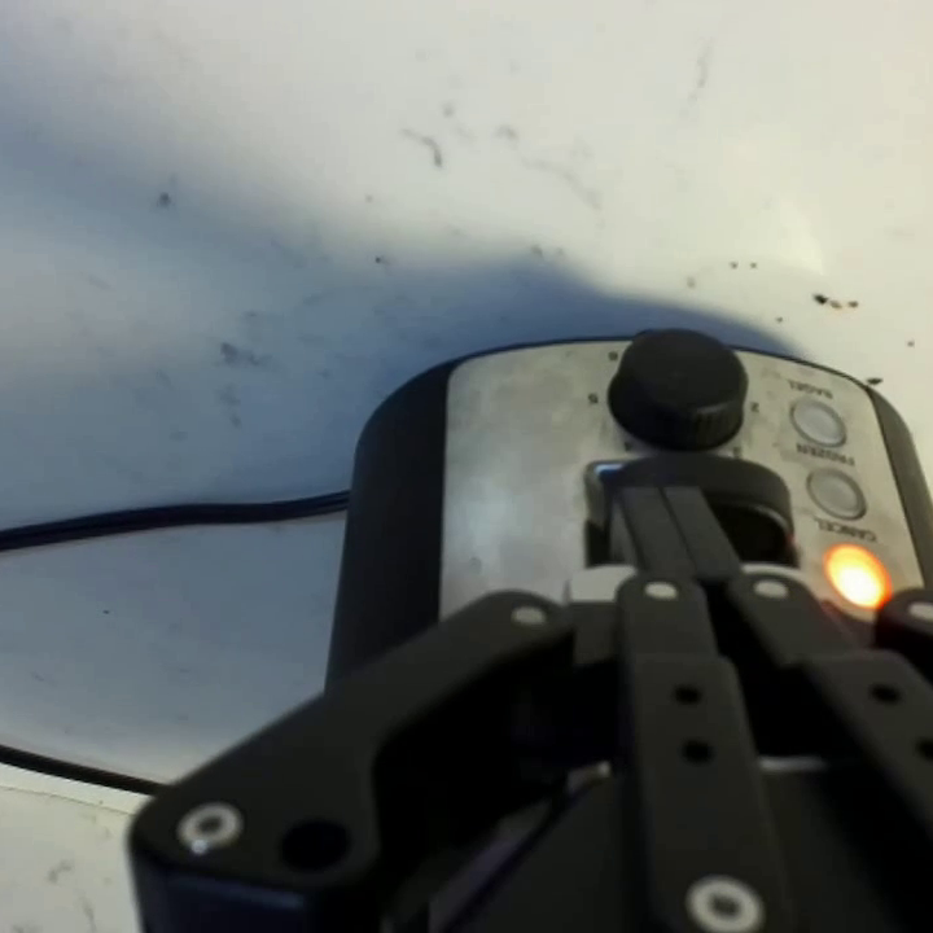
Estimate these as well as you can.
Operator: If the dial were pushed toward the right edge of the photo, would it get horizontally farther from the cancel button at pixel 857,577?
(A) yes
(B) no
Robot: B
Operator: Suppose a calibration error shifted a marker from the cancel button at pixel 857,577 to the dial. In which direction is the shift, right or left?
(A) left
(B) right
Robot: A
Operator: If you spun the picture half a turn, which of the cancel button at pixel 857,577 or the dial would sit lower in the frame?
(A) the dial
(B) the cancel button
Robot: A
